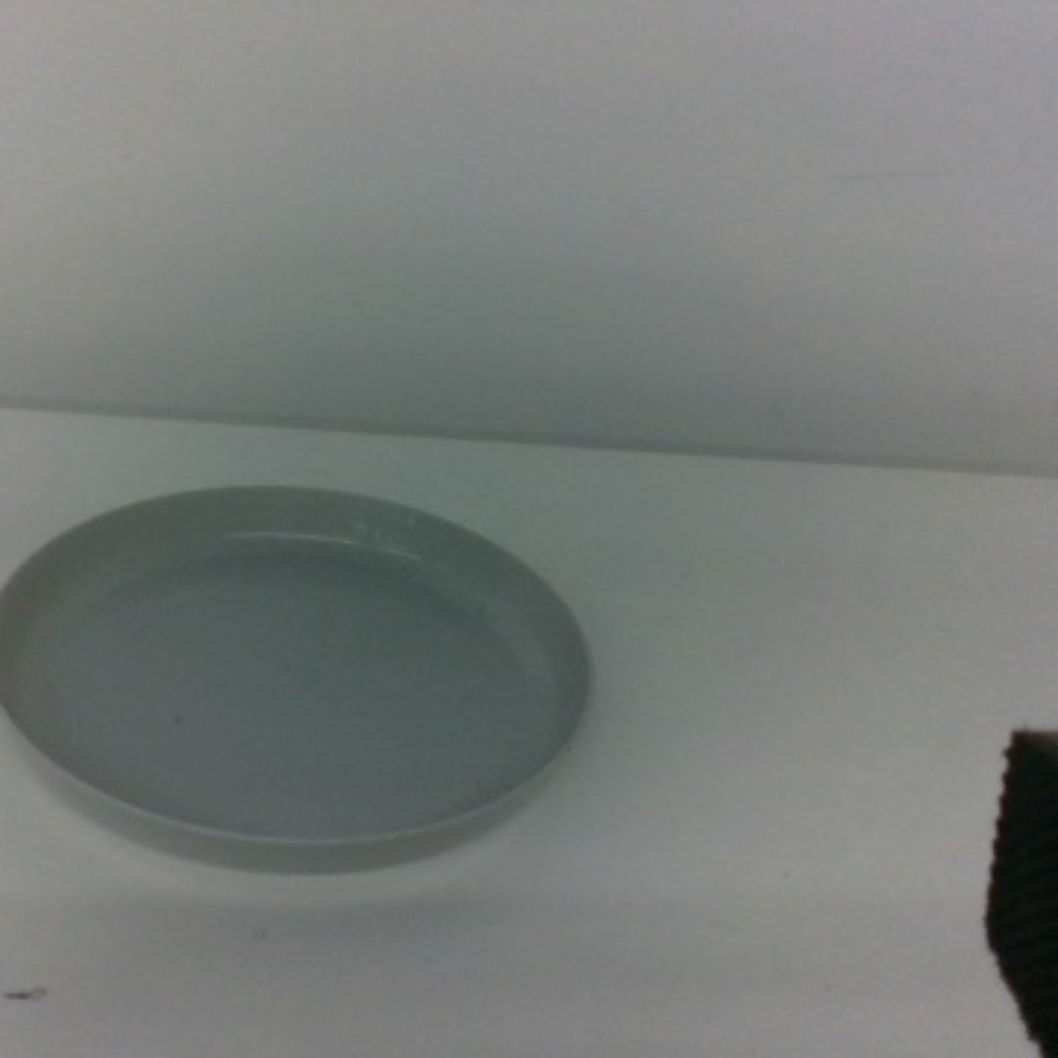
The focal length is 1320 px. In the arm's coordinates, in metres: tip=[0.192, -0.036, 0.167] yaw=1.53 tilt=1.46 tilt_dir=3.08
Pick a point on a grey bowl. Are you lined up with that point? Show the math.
Grey bowl: pixel (286, 674)
Going straight down, the gripper lands: below the image
Error right in the image ~ -0.027 m
Error up in the image ~ 0.271 m
Image right, in the arm's axes = (cos(yaw), sin(yaw)) = (cos(1.53), sin(1.53)) = (0.041, 0.999)
Image up, in the arm's axes = (-sin(yaw), cos(yaw)) = (-0.999, 0.041)
Move = error right * image right + error up * image up = -0.027 * (0.041, 0.999) + 0.271 * (-0.999, 0.041) = (-0.272, -0.016) m
New position = tip + move = (0.192, -0.036) + (-0.272, -0.016) = (-0.080, -0.052) m
Length of the move = sqrt((-0.272)**2 + (-0.016)**2) = 0.272 m
Lined up (within 0.02 m)? 0.272 >= 0.02, so no
